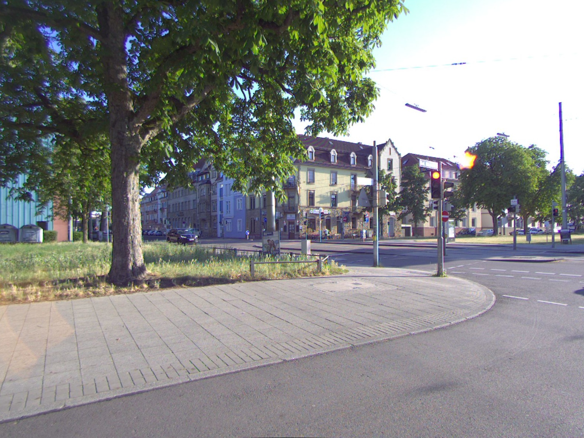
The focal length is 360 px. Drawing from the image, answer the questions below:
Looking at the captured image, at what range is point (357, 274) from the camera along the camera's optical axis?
976cm

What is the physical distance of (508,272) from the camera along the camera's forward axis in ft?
37.6

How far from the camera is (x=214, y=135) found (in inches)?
436

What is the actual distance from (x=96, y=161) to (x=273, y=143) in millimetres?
6433

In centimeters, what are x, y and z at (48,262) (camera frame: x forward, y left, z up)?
(1073, 731, -127)

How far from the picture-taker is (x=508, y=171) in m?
55.9

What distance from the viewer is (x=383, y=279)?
29.2 ft

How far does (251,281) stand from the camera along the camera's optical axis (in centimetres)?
833

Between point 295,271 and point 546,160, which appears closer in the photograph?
point 295,271

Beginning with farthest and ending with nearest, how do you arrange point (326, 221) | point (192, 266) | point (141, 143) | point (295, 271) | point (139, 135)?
point (326, 221) → point (192, 266) → point (295, 271) → point (141, 143) → point (139, 135)

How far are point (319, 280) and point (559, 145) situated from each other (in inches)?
1268

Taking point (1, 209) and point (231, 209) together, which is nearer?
point (1, 209)

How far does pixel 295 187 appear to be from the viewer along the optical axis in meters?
54.9

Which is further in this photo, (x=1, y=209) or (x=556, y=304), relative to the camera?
(x=1, y=209)

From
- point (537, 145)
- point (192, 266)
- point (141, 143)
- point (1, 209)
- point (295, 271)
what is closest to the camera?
point (141, 143)

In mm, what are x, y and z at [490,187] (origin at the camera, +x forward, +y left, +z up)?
(57171, -31464, 4845)

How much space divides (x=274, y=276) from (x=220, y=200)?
6773 cm

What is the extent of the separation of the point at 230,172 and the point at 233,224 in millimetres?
58110

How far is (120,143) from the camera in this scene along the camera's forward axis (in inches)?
298

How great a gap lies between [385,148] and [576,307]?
62.3 metres

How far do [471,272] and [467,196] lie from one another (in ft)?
177

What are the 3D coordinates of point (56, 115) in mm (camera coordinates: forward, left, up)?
(9953, 6537, 2751)

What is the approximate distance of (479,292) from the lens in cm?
787
